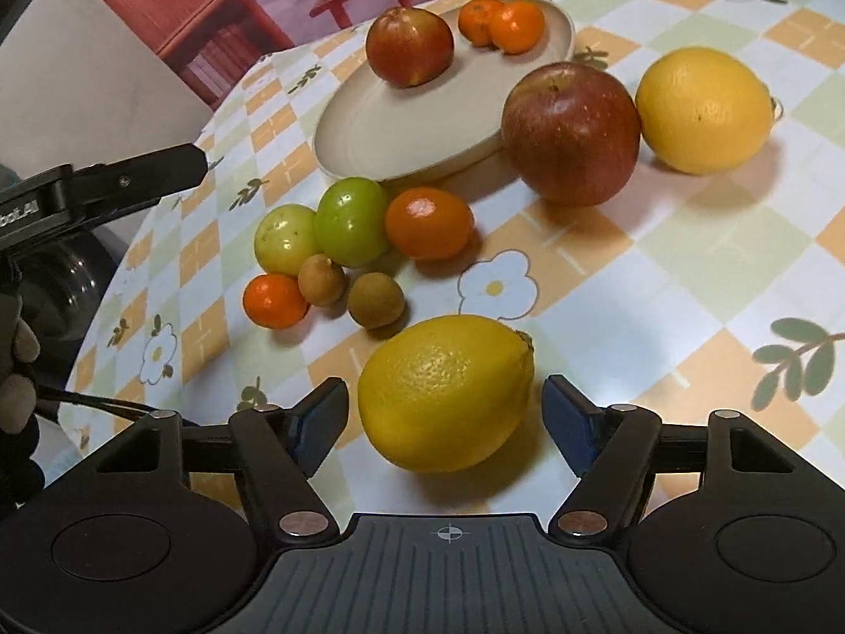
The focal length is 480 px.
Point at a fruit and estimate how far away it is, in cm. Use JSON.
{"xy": [442, 392], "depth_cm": 14.4}
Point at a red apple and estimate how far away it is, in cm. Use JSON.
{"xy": [411, 46], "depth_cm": 30.9}
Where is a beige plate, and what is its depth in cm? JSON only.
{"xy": [376, 129], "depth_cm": 33.7}
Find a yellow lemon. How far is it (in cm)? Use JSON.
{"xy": [703, 106], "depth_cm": 15.7}
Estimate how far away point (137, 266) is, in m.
0.46
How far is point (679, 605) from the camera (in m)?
0.04
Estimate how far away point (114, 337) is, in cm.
40.9
